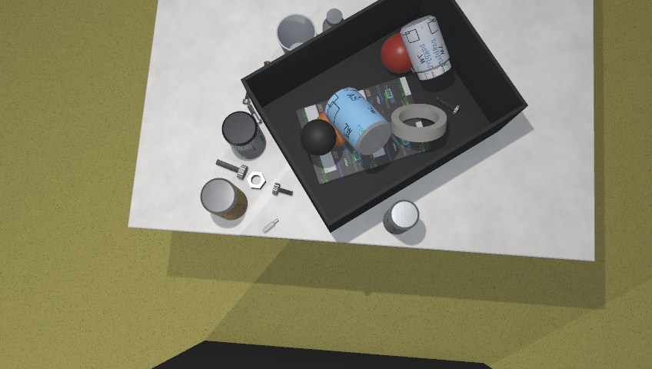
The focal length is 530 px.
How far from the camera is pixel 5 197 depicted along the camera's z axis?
6.225 ft

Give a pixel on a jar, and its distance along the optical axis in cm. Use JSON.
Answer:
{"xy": [426, 48], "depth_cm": 96.0}

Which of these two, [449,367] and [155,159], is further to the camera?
[449,367]

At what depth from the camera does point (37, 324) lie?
71.78 inches

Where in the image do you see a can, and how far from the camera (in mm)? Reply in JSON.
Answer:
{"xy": [224, 199], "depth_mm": 939}

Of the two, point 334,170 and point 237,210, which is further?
point 334,170

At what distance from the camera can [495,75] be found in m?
0.941

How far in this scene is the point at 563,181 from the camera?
1053 millimetres

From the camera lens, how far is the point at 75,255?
1.859 m

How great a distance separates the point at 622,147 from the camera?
1.876 m

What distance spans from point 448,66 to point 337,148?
0.266 metres

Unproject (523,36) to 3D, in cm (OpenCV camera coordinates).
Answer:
(41.3, -31.0, 110.4)

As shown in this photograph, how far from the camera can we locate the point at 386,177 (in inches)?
41.73

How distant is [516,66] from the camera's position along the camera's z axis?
3.589 feet

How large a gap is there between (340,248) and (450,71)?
0.903 m

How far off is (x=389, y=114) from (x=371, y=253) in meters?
0.857

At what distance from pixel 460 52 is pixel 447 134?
162 millimetres

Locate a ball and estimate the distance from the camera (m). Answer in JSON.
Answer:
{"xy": [318, 137], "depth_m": 0.929}

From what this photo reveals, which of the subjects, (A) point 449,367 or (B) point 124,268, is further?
(B) point 124,268

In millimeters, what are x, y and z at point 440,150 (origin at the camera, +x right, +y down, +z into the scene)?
(232, -69, 1066)
